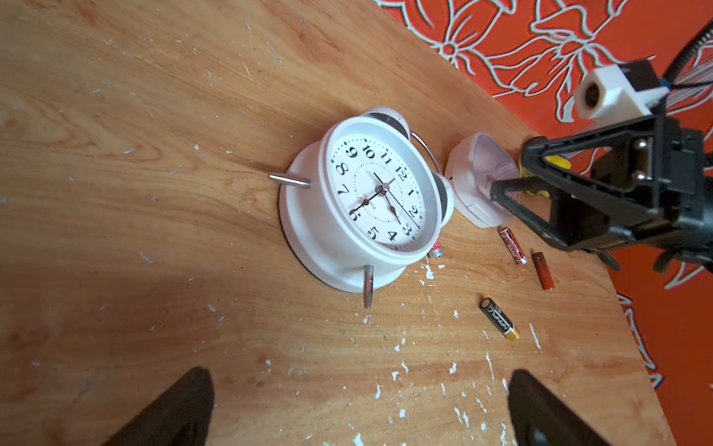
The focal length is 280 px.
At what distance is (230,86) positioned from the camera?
0.702 ft

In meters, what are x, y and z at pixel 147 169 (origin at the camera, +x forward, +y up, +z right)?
(0.162, 0.028, -0.116)

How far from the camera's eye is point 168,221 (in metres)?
0.158

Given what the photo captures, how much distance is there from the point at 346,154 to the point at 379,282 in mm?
88

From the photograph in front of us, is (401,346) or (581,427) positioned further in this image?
(401,346)

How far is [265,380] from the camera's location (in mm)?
155

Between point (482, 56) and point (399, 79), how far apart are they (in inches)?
10.39

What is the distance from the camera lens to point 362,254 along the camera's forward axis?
0.169m

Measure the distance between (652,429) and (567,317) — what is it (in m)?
0.232

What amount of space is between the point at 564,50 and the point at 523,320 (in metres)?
0.491

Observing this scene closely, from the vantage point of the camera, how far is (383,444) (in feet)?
0.584

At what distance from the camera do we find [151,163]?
0.164 meters

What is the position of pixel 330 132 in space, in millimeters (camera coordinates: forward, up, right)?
(182, 54, -16)

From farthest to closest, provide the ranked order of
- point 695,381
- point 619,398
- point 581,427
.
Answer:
point 695,381
point 619,398
point 581,427

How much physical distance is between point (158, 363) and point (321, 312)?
0.088m

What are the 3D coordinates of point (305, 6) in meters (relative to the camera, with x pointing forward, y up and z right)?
(0.304, 0.216, -0.054)

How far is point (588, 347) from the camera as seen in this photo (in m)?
0.388

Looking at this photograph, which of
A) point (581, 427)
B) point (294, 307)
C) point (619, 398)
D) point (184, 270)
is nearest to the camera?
point (581, 427)

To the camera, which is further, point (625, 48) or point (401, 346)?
point (625, 48)

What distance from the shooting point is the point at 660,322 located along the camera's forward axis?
1.757 feet

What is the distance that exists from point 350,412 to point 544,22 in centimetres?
61.4

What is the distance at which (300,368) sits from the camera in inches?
6.61

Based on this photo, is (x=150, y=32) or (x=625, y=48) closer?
(x=150, y=32)
